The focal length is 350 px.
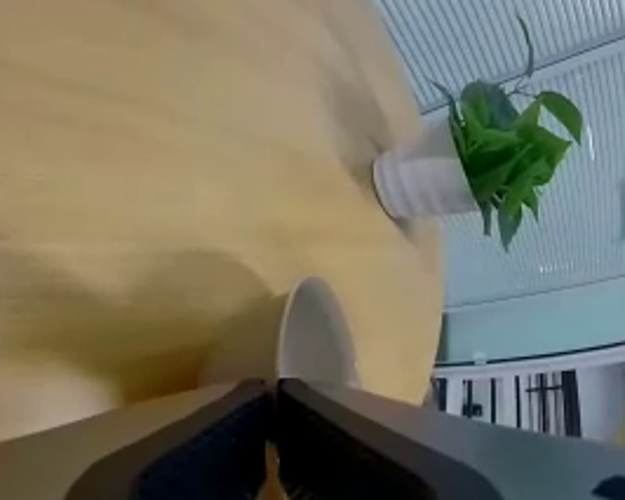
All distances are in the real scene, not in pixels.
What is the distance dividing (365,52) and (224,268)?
1.482 feet

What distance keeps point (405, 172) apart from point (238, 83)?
20.1 cm

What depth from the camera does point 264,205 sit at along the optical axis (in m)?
0.23

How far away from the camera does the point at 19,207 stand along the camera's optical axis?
110 mm

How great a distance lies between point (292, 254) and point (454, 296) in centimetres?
154.6

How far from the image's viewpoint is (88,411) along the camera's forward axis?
0.398 ft

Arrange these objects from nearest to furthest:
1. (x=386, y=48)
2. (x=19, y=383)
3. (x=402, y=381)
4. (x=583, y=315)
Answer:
(x=19, y=383), (x=402, y=381), (x=386, y=48), (x=583, y=315)

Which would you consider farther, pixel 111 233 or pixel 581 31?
pixel 581 31

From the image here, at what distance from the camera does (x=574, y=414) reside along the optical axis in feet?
6.60

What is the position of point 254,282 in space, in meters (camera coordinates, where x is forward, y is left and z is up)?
(0.213, 0.034, -0.020)

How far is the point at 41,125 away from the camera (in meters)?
0.12

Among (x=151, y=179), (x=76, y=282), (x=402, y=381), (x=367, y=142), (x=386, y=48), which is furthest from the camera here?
(x=386, y=48)

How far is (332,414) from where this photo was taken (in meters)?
0.09

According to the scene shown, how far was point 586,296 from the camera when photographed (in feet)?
4.74

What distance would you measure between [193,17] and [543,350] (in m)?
2.36

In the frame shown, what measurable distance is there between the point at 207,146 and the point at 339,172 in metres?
0.16

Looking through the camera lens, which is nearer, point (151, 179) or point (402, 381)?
point (151, 179)

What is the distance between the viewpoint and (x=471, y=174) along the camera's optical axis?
1.086ft

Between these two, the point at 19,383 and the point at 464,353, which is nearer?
the point at 19,383

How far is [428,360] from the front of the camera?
1.406 ft

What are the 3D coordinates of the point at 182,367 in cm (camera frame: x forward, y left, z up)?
(16.1, 6.1, -5.8)

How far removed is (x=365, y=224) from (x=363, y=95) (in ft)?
0.64

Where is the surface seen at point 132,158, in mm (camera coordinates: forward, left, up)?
(156, 88, 44)
